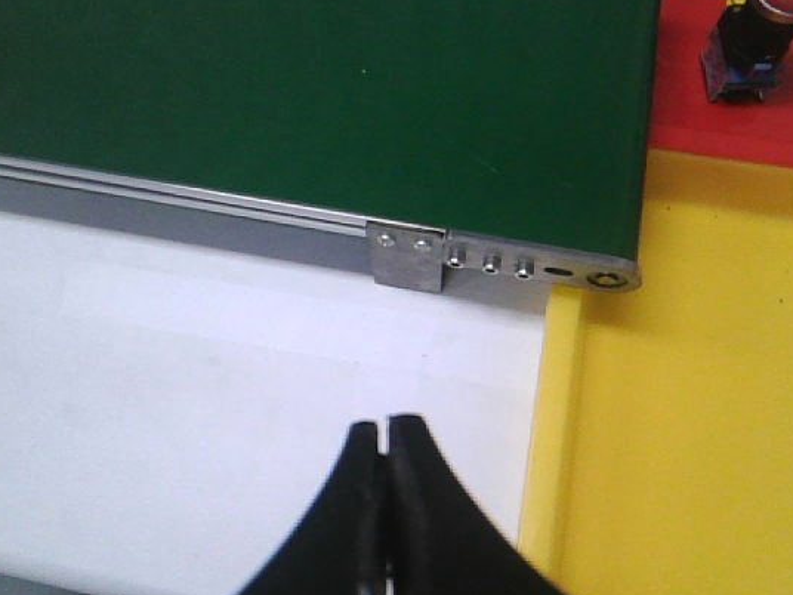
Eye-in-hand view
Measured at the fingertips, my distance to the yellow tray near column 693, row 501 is 24.4 cm.
